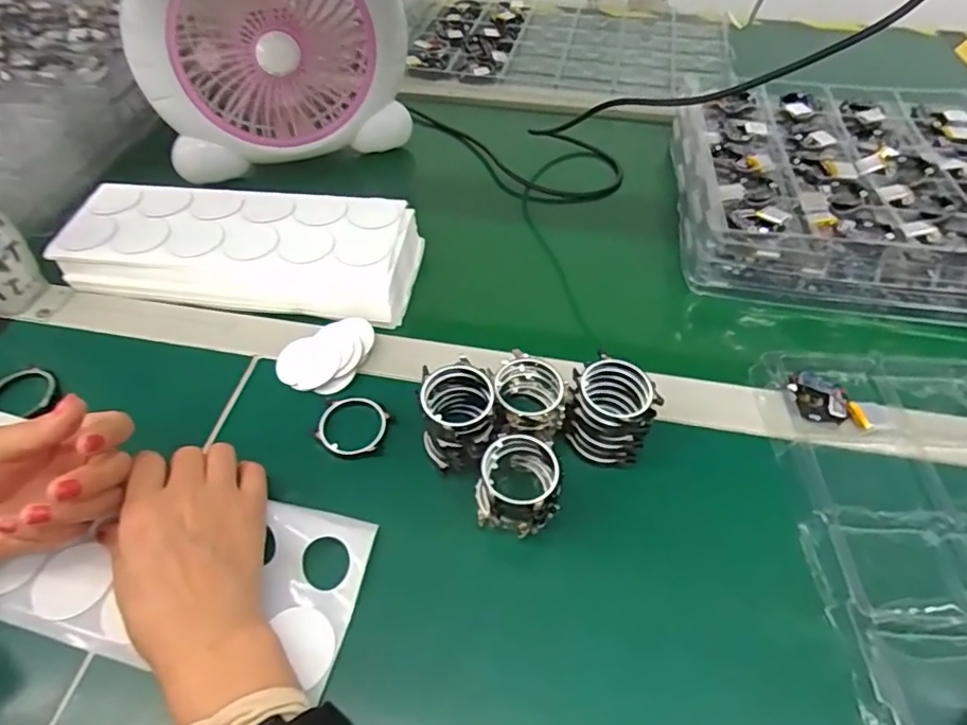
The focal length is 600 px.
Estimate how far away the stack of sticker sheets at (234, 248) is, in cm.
51.5
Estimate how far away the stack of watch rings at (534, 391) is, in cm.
40.0
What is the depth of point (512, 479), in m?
0.34
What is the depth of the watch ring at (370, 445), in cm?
41.3
